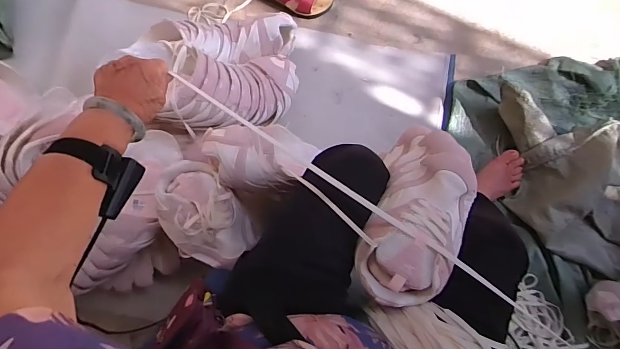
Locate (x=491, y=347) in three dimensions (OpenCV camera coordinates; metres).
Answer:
(0.223, 0.212, 0.465)

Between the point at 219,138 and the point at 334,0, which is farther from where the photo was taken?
the point at 334,0

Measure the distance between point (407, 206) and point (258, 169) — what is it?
0.868 ft

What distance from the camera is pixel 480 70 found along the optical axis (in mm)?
1015

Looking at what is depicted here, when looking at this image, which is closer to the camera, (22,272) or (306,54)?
(22,272)

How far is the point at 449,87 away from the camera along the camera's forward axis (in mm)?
1013

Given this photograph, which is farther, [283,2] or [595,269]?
[283,2]

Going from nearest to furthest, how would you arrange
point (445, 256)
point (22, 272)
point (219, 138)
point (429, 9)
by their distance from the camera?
1. point (22, 272)
2. point (445, 256)
3. point (219, 138)
4. point (429, 9)

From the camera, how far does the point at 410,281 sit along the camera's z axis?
476 mm

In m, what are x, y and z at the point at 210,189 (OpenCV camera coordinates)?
(-0.171, 0.025, 0.652)

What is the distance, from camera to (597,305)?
726 millimetres

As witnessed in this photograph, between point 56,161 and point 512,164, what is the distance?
2.946 ft

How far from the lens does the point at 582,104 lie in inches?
38.79

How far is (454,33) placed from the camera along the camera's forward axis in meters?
1.05

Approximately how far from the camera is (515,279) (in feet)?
1.84

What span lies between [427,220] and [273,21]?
606 mm

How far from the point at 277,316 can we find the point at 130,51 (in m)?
0.60

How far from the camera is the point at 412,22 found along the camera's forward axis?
3.480 ft

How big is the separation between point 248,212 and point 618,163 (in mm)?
771

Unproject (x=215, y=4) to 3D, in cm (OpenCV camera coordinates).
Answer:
(-26.5, -47.6, 105.9)

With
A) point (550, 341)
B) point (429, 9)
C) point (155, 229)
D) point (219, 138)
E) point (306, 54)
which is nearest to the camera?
point (219, 138)

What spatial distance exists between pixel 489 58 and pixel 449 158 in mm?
637

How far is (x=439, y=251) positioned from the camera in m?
0.48
